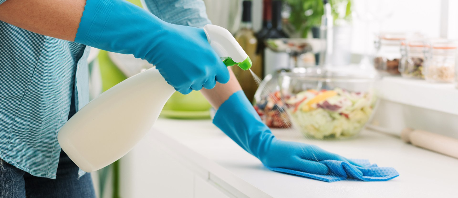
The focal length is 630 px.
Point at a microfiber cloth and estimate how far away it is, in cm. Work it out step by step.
Pixel: (347, 171)
Edge pixels: (266, 167), (398, 173)
Size in pixels = √((398 − 266)² + (173 − 167)²) = 132 px
Actual size ≈ 20.6 cm
Distance = focal length × actual size ÷ size in pixels = 630 × 20.6 ÷ 132 = 98.3 cm
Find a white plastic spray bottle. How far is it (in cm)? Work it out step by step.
Pixel: (130, 110)
Edge pixels: (67, 153), (233, 38)
Size in pixels = √((233 − 67)² + (153 − 38)²) = 202 px
Actual size ≈ 29.9 cm
Distance = focal length × actual size ÷ size in pixels = 630 × 29.9 ÷ 202 = 93.3 cm
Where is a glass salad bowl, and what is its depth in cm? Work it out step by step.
Pixel: (328, 101)
Edge pixels: (280, 96), (374, 106)
Size in pixels = √((374 − 280)² + (106 − 96)²) = 95 px
Actual size ≈ 18.4 cm
Distance = focal length × actual size ÷ size in pixels = 630 × 18.4 ÷ 95 = 122.0 cm
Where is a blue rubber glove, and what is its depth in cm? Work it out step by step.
Pixel: (266, 142)
Edge pixels: (217, 111), (361, 174)
Size in pixels = √((361 − 217)² + (174 − 111)²) = 157 px
Actual size ≈ 26.3 cm
Distance = focal length × actual size ÷ size in pixels = 630 × 26.3 ÷ 157 = 105.5 cm
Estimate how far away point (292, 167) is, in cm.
101.6
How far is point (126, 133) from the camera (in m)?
0.944
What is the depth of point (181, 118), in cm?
149.9
